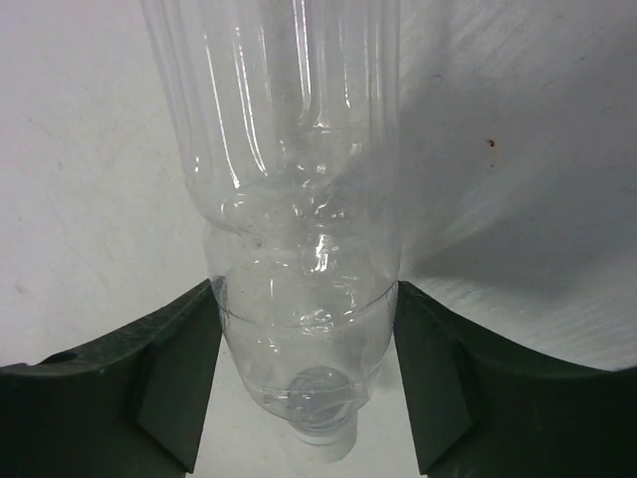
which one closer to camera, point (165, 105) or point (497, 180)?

point (497, 180)

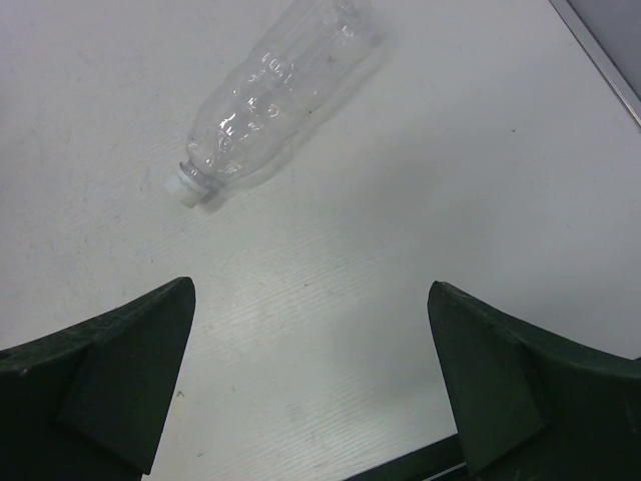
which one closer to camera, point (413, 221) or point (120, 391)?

point (120, 391)

